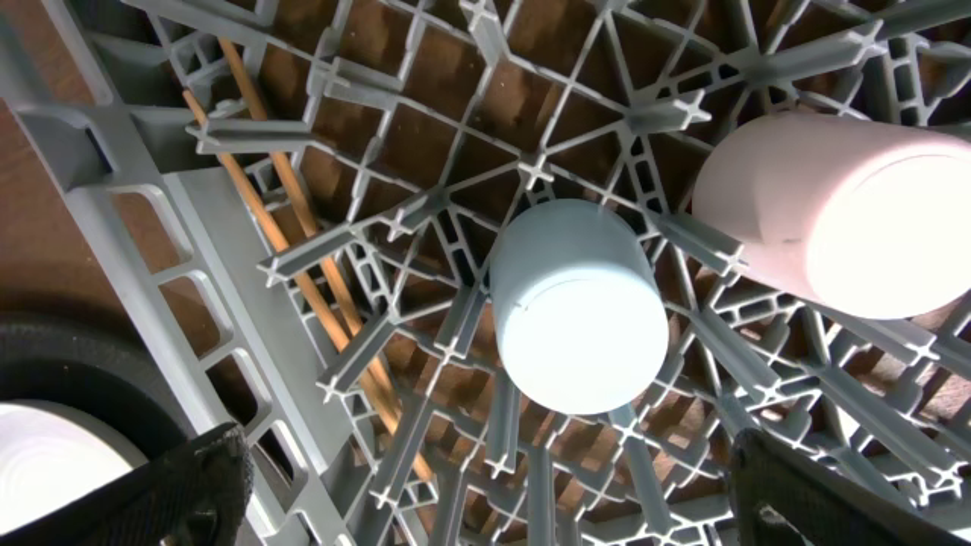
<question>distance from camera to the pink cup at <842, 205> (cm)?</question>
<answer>15</answer>
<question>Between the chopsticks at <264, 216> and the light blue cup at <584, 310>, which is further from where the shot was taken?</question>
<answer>chopsticks</answer>
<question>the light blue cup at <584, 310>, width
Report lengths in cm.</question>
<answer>6</answer>
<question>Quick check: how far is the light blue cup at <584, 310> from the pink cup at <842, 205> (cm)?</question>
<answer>8</answer>
